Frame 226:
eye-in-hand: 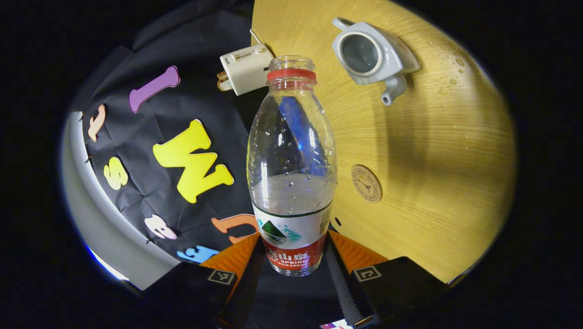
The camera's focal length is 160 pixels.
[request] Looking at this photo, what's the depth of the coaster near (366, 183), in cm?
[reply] Approx. 30.2 centimeters
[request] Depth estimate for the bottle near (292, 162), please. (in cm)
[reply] Approx. 8.4 centimeters
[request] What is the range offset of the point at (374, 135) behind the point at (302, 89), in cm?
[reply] Approx. 14.0 centimeters
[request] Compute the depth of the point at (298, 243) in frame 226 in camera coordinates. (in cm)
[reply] Approx. 9.8 centimeters
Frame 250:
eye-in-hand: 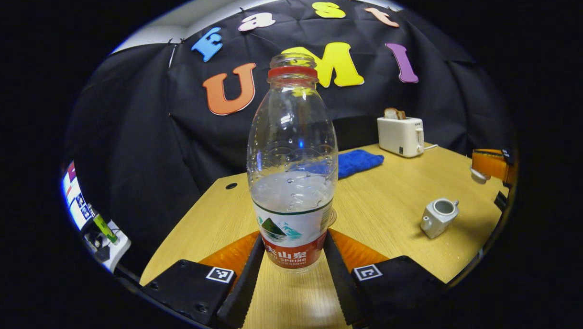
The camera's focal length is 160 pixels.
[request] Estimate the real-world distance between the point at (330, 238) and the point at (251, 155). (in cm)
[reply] Approx. 10.1 centimeters
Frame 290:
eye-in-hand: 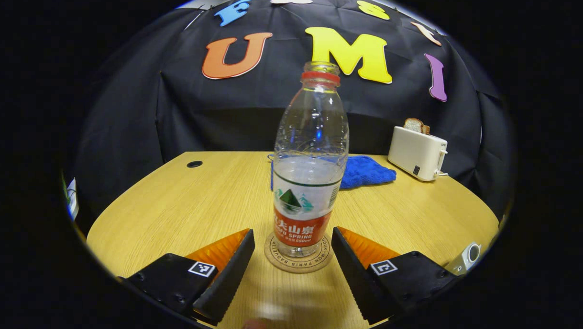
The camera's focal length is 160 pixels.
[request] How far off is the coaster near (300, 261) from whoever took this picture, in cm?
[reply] Approx. 13.4 centimeters
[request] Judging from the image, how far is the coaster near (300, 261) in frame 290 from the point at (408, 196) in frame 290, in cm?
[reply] Approx. 28.9 centimeters
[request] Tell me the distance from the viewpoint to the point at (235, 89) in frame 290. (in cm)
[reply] Approx. 47.1 centimeters
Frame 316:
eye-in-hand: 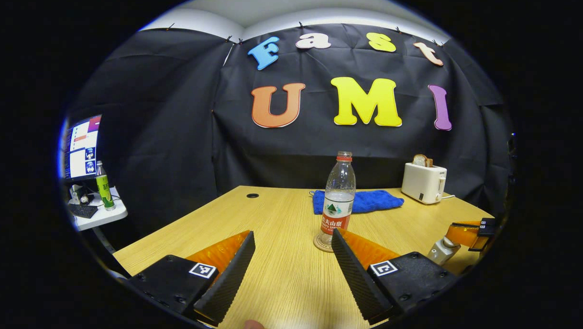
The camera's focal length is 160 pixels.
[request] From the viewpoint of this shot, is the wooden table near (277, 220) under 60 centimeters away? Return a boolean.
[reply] True
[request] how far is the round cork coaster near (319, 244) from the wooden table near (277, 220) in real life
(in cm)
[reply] Approx. 16.4 centimeters
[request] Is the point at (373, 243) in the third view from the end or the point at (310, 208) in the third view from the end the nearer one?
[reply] The point at (310, 208) in the third view from the end
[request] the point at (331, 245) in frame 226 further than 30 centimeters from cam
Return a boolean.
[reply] False
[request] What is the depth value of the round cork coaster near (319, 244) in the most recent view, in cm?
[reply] Approx. 27.0 centimeters
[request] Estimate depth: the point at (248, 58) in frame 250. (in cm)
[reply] Approx. 55.9 centimeters
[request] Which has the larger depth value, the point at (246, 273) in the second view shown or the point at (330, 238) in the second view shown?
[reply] The point at (330, 238) in the second view shown
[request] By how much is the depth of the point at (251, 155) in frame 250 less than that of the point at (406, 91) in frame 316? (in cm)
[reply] 44.7 centimeters
